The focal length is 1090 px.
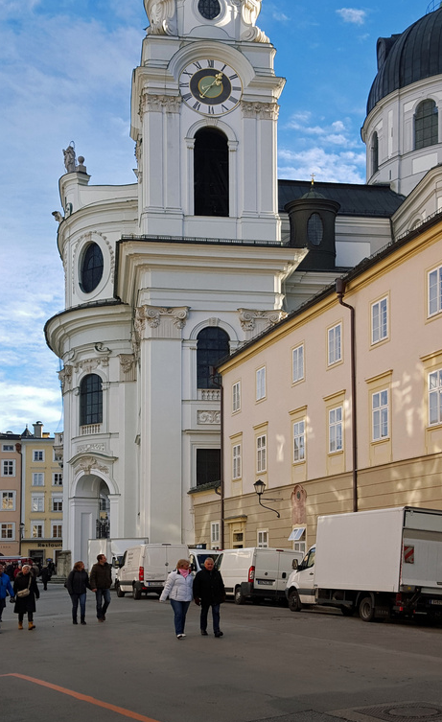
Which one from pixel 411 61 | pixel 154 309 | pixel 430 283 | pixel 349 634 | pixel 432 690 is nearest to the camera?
pixel 432 690

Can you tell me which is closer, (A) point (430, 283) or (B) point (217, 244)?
(A) point (430, 283)

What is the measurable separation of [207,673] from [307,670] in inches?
51.0

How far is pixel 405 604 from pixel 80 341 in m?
42.8

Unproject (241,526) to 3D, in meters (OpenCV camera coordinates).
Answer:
(0.81, 6.67, 43.68)

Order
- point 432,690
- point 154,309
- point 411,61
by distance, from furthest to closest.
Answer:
point 411,61 > point 154,309 > point 432,690

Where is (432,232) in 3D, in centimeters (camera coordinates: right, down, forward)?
(545, -330, 2777)

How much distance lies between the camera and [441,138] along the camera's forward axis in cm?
6479

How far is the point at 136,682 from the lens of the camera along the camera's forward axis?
44.2 ft

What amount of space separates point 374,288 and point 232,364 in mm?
15053

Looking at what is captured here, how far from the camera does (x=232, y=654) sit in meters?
16.4

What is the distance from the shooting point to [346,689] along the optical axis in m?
12.2

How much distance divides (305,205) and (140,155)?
942 centimetres

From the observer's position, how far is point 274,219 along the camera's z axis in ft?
180

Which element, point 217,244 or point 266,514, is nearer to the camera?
point 266,514

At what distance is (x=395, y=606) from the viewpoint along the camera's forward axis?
21.7 meters

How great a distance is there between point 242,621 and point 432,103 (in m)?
49.3

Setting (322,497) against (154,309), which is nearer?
(322,497)

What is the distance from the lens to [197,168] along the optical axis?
55868 millimetres

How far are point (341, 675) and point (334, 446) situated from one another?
68.4ft

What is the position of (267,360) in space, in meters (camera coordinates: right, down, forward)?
(1.78, -0.04, 41.03)

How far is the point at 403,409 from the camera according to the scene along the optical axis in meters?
29.3

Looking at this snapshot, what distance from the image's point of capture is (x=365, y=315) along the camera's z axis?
32.1 m
